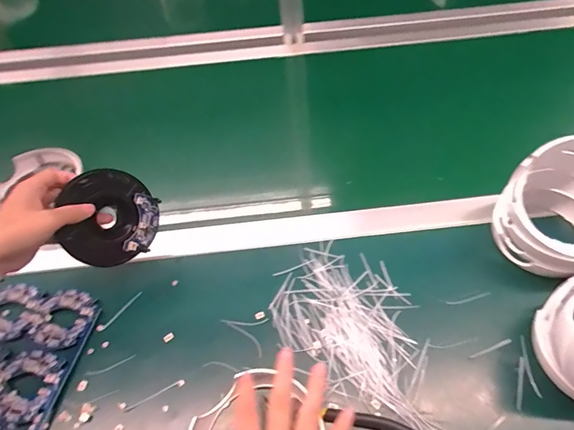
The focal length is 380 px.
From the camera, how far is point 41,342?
41.7 cm

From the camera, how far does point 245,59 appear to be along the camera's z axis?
2.547 ft

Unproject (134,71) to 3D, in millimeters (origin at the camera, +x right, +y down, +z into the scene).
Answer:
(-304, -287, 768)

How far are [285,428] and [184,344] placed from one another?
15.9 centimetres

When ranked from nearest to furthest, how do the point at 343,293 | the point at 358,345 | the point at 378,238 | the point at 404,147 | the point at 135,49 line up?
the point at 358,345, the point at 343,293, the point at 378,238, the point at 135,49, the point at 404,147

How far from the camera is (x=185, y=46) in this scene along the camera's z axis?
0.808 metres

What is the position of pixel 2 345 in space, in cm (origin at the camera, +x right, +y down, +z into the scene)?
(-30.3, 13.9, 42.4)

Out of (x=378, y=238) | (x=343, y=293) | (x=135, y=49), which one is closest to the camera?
(x=343, y=293)

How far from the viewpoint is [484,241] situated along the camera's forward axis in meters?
0.449

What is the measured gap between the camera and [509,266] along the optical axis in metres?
0.423

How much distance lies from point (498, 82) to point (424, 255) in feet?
1.924

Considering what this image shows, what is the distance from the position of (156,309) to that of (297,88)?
595 millimetres

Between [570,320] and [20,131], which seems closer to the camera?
[570,320]

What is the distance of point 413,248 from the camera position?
17.70 inches

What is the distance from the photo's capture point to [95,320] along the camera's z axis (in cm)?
43.1

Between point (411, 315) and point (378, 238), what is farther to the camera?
point (378, 238)

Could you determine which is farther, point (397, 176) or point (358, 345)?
point (397, 176)

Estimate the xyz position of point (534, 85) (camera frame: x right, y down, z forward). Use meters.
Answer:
(0.550, -0.287, 0.810)

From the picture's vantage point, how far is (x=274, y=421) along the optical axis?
297 mm

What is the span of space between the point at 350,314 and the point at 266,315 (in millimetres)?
92

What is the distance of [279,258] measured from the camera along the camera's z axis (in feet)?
1.497

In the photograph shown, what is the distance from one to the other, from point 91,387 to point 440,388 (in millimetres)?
344

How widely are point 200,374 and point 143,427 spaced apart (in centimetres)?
6.5
